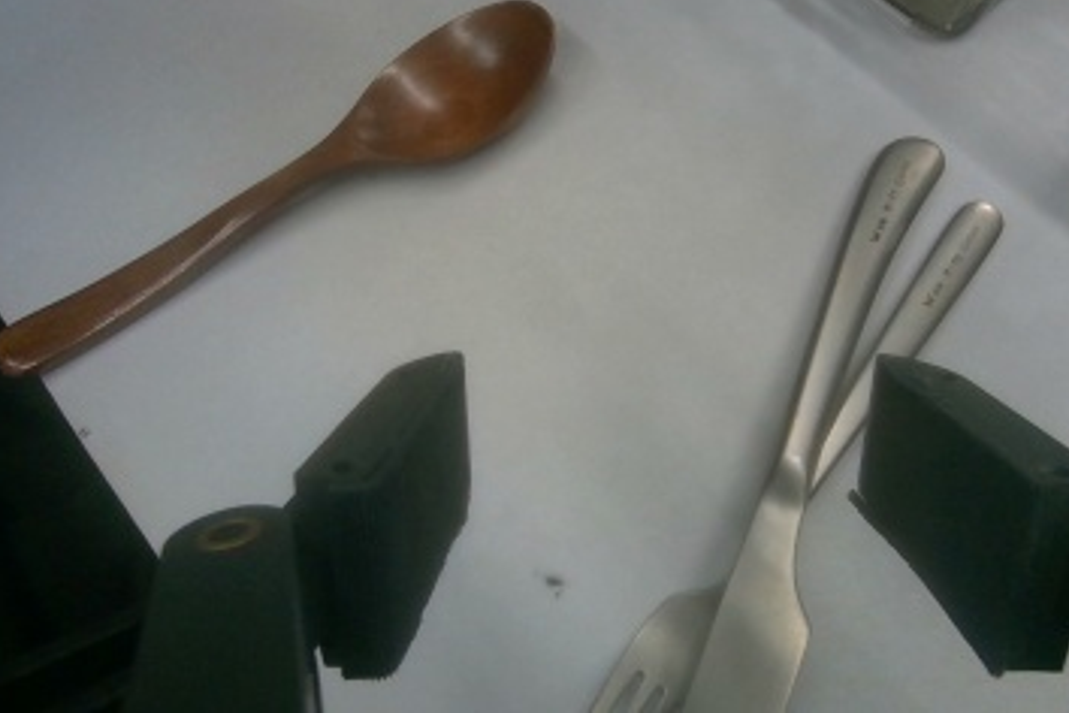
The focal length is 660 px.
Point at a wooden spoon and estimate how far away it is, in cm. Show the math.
Location: (445, 101)
Edges: (29, 374), (552, 25)
Apparent size = √((552 − 29)² + (374 − 25)²) = 629 px
True size ≈ 17.7 cm
Distance from the camera = focal length × true size ÷ apparent size = 660 × 17.7 ÷ 629 = 18.6 cm
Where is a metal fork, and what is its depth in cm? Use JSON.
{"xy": [647, 681], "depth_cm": 15.9}
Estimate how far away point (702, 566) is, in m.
0.17
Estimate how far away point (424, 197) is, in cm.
19.6
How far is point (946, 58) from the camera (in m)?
0.20
